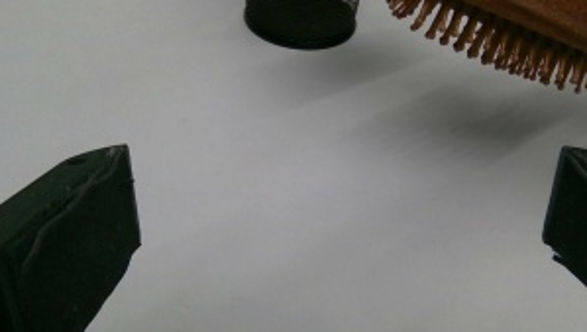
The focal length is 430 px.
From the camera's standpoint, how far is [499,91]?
28.0 centimetres

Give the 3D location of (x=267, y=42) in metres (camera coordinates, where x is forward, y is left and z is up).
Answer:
(0.296, 0.017, 0.086)

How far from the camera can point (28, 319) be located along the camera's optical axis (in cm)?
6.0

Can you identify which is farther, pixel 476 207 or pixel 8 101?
pixel 8 101

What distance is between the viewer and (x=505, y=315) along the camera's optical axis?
0.17 metres

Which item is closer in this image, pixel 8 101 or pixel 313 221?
pixel 313 221

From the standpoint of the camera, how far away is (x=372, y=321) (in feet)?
0.55

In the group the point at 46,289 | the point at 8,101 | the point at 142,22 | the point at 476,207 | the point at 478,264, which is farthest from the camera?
the point at 142,22

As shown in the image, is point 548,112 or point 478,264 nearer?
point 478,264

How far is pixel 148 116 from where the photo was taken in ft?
0.77

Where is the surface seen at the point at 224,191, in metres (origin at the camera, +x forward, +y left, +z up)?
(0.205, 0.032, -0.012)

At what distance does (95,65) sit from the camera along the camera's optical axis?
0.26m

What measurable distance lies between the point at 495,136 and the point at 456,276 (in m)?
0.10

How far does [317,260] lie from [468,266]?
2.69 inches

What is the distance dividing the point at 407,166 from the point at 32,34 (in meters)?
0.25

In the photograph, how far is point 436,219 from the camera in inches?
8.03

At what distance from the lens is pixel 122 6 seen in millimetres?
310

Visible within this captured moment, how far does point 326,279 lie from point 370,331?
0.03m

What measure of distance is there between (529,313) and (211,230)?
14.0 centimetres

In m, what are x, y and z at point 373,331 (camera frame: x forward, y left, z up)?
(0.165, -0.031, -0.064)

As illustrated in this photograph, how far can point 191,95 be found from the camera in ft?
0.82

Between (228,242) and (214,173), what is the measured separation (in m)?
0.04

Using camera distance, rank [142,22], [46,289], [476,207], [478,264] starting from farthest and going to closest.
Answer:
[142,22], [476,207], [478,264], [46,289]
